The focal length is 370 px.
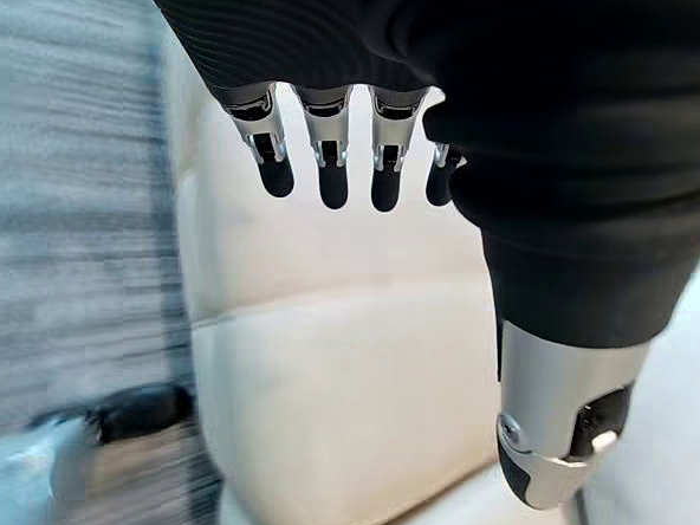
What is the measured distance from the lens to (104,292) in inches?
21.60

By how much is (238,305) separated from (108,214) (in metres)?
0.42

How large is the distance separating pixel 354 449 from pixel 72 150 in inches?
23.56

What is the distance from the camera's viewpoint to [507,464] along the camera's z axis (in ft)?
0.29

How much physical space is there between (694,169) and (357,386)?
0.894 ft

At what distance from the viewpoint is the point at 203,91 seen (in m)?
0.31

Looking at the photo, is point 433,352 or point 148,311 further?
point 148,311

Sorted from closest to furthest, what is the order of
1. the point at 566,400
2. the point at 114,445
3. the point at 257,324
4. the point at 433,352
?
the point at 566,400 < the point at 257,324 < the point at 433,352 < the point at 114,445

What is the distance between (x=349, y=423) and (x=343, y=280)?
0.11 m

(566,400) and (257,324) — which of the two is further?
(257,324)

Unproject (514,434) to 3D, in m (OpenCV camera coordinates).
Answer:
(0.037, 0.039, 0.081)

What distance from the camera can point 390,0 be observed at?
0.175 feet

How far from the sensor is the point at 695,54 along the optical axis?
3.8 centimetres

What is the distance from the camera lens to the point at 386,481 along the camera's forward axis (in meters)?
0.29

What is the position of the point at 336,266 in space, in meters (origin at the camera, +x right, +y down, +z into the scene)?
(-0.011, 0.003, 0.297)

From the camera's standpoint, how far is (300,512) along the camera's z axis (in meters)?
0.27

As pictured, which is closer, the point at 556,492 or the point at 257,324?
the point at 556,492

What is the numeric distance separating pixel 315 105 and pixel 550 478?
134 mm

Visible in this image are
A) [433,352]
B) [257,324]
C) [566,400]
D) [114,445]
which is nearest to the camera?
[566,400]

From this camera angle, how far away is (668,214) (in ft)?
0.15

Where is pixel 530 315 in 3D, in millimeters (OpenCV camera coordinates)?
(31, 9, 62)

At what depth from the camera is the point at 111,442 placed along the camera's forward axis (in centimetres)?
51.1

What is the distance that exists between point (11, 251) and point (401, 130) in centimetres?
59.8
